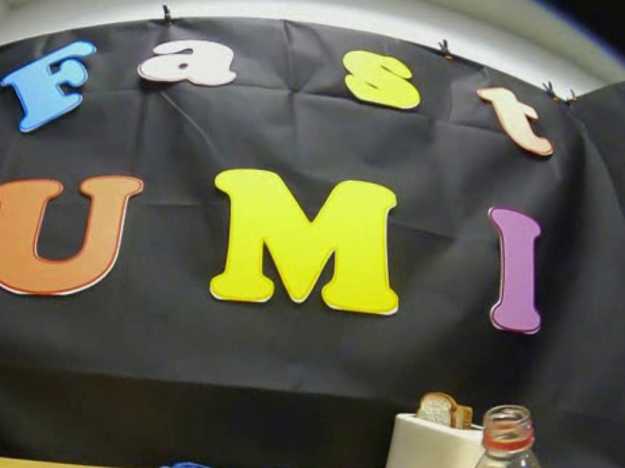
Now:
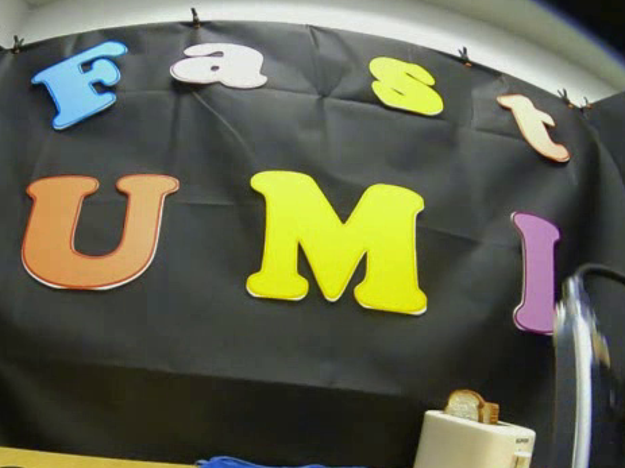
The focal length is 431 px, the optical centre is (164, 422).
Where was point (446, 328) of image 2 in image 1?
[419, 328]
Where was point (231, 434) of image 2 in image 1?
[196, 440]
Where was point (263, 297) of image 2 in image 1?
[228, 299]
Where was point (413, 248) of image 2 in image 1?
[384, 246]
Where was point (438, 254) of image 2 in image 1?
[411, 252]
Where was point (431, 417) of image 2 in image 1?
[402, 421]
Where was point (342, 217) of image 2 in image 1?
[309, 215]
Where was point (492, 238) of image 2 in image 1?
[468, 234]
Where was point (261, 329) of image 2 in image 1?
[226, 332]
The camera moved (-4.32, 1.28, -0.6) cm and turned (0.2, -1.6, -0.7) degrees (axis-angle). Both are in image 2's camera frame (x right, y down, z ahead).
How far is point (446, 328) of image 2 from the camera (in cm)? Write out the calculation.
In image 1: (419, 328)
Lens distortion: too large to triangulate
Estimated depth ≈ 66.3 cm
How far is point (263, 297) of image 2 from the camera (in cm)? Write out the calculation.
In image 1: (228, 299)
Lens distortion: too large to triangulate
Estimated depth ≈ 71.5 cm
